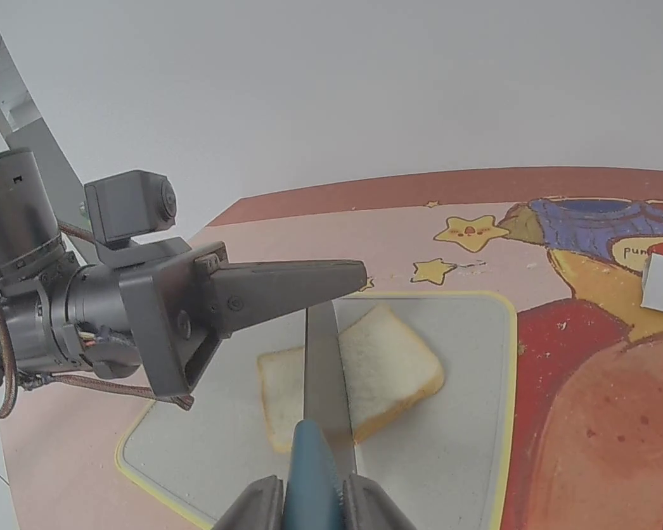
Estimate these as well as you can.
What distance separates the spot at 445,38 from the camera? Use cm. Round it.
33 centimetres
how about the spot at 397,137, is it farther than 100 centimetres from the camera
no
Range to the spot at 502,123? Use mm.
356 millimetres
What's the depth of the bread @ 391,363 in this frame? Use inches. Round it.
7 inches
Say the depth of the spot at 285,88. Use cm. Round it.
47 centimetres
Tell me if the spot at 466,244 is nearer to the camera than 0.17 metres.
no
